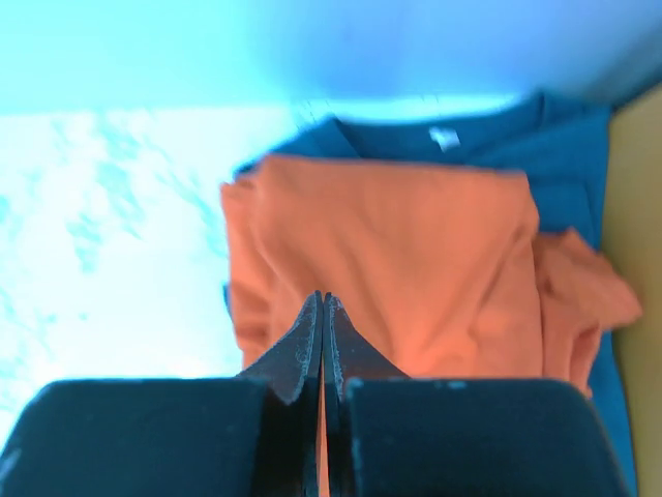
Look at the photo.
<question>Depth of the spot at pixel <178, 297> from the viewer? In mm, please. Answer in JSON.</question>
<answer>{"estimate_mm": 310}</answer>
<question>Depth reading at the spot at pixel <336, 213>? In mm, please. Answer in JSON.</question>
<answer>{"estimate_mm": 222}</answer>
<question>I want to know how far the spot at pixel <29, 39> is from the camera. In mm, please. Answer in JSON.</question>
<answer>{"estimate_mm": 248}</answer>
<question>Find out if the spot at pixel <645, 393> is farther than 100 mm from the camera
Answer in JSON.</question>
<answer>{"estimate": true}</answer>
